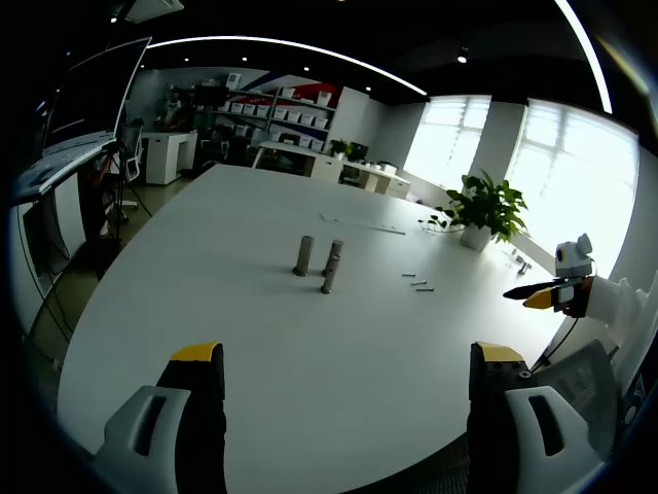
Estimate how far from the lens the potted plant seen at (482, 211) is. Answer: 78.5 cm
Please determine whether the metal pins seen at (330, 275) is closer to the camera than the surface at (305, 95). Answer: yes
Let me check the distance from the metal pins seen at (330, 275) to the potted plant seen at (482, 211). Answer: 79.8 cm
I'd like the distance from the camera to the surface at (506, 225). Answer: 77.5 cm
